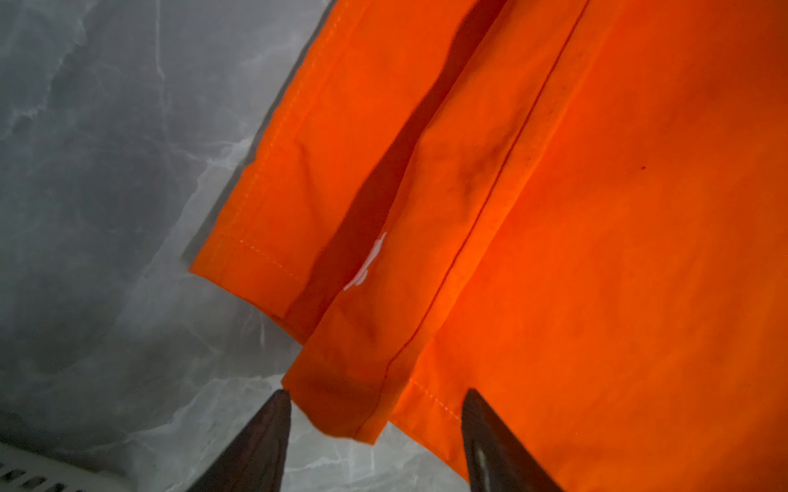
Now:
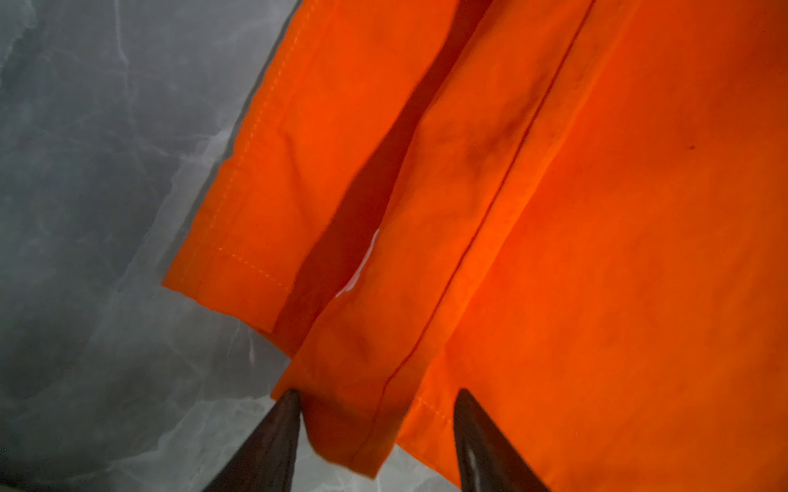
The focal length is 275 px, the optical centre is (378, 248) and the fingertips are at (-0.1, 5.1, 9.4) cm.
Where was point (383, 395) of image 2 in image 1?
[386, 375]
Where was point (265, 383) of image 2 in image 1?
[273, 364]
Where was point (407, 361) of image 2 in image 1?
[407, 345]
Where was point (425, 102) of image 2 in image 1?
[423, 124]
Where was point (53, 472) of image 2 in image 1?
[75, 442]
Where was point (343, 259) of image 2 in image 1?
[348, 254]
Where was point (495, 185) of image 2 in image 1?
[482, 197]
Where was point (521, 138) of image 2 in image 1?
[504, 160]
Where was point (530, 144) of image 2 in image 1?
[510, 165]
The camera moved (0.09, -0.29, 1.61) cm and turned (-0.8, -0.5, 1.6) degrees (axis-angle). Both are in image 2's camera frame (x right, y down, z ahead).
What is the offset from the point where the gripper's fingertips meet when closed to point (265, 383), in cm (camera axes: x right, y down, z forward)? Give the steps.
Same point in image 1: (273, 364)
Lens distortion: small
With the camera's turn undone = (273, 364) rotated by (0.8, 0.5, -1.6) degrees = (280, 362)
Shift in y = 362 - 383 = -21 px
Pixels from centre = 362 - 248 = 114 px
Depth = (focal length * move down - pixels from centre * move ahead) / shift = (275 * (-0.29) - 114 * 1.61) / (-21) = (-79.75 - 183.54) / (-21) = -263.29 / (-21) = 12.5 cm
Right of the camera: about -5.2 cm
Down from the camera: about 5.8 cm
Offset = (right, down, depth) - fingertips = (-5.2, 5.8, 12.5) - (-0.1, 5.1, 9.4) = (-5.1, 0.7, 3.1) cm
Would closing now pinch that exact spot? no
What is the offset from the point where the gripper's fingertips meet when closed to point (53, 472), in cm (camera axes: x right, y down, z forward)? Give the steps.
Same point in image 1: (75, 442)
Lens distortion: small
With the camera's turn undone = (75, 442) rotated by (0.8, 0.5, -1.6) degrees = (89, 443)
Shift in x = 89 - 53 = 36 px
Pixels from centre = 89 - 378 = -289 px
Depth = (focal length * move right - pixels from centre * move ahead) / shift = (275 * 0.09 - (-289) * 1.61) / 36 = (24.75 - (-465.29)) / 36 = 490.04 / 36 = 13.6 cm
Right of the camera: about -16.2 cm
Down from the camera: about 10.4 cm
Offset = (right, down, depth) - fingertips = (-16.2, 10.4, 13.6) - (-0.1, 5.1, 9.4) = (-16.1, 5.3, 4.2) cm
Would closing now pinch that exact spot? no
